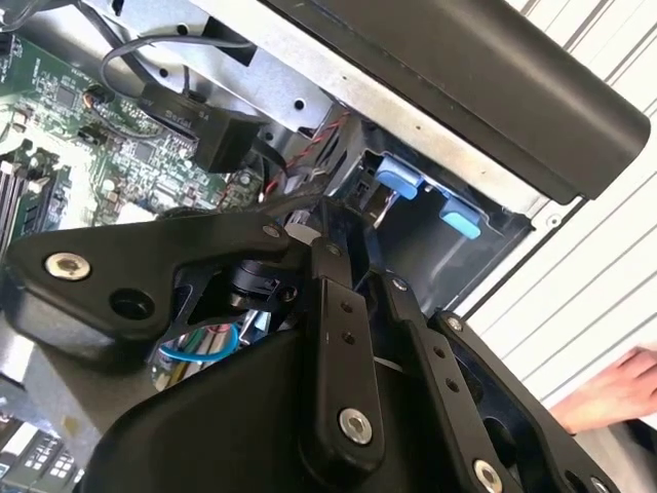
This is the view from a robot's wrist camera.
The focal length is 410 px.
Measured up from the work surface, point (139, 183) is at 0 millimeters.
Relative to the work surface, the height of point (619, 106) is 155 millimeters.
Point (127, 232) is 216 millimeters above the work surface.
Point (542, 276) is 0 millimeters above the work surface.
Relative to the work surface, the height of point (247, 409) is 244 millimeters.
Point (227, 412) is 246 millimeters above the work surface.
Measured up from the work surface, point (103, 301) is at 237 millimeters.
